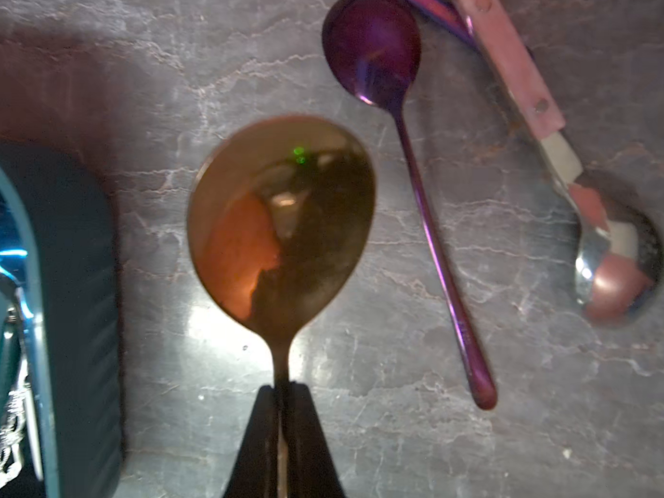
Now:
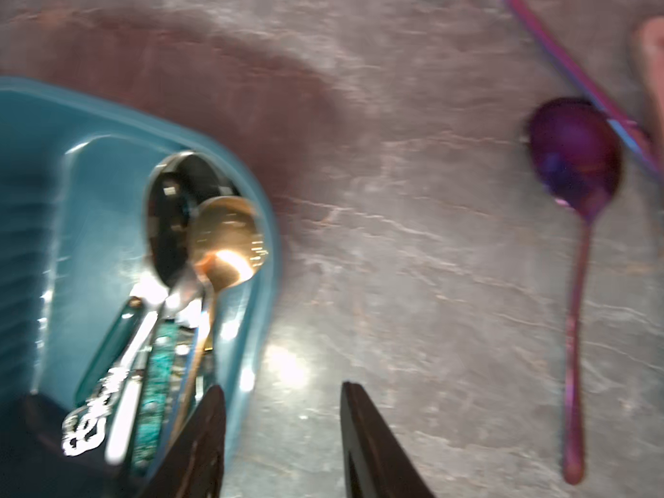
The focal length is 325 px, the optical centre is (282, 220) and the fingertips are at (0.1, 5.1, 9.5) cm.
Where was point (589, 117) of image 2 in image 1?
[381, 3]
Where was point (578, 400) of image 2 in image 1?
[467, 315]
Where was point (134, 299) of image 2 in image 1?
[11, 314]
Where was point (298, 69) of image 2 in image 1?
[95, 40]
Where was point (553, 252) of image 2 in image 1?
[393, 159]
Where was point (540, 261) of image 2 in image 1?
[383, 172]
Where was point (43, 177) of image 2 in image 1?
out of view
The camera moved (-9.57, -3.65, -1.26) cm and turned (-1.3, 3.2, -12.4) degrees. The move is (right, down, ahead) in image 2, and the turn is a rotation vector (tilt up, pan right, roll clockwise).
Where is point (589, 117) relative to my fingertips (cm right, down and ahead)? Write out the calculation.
In image 1: (381, 3)
Lens distortion: small
Corrected for the turn = (381, 3) rotated by (1.3, -3.2, 12.4) degrees = (407, 21)
Parallax in x = 407 - 589 = -182 px
Pixels from centre = 407 - 282 = 125 px
Depth = (focal length * move right - pixels from centre * move ahead) / parallax = (325 * (-9.57) - 125 * (-1.26)) / (-182) = (-3110.25 - (-157.5)) / (-182) = -2952.75 / (-182) = 16.2 cm
Right of the camera ≈ 15.4 cm
Down from the camera ≈ -4.8 cm
Offset = (right, down, depth) - fingertips = (15.4, -4.8, 16.2) - (0.1, 5.1, 9.5) = (15.3, -9.9, 6.7) cm
Between the fingers? no
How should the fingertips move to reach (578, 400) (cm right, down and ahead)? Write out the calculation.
In image 1: (467, 315)
Lens distortion: small
Corrected for the turn = (467, 315) rotated by (1.3, -3.2, 12.4) degrees = (420, 339)
Parallax in x = 420 - 578 = -158 px
Pixels from centre = 420 - 282 = 138 px
Depth = (focal length * move right - pixels from centre * move ahead) / parallax = (325 * (-9.57) - 138 * (-1.26)) / (-158) = (-3110.25 - (-173.88)) / (-158) = -2936.37 / (-158) = 18.6 cm
Right of the camera ≈ 17.0 cm
Down from the camera ≈ 9.6 cm
Offset = (right, down, depth) - fingertips = (17.0, 9.6, 18.6) - (0.1, 5.1, 9.5) = (16.9, 4.5, 9.1) cm
Between the fingers? no
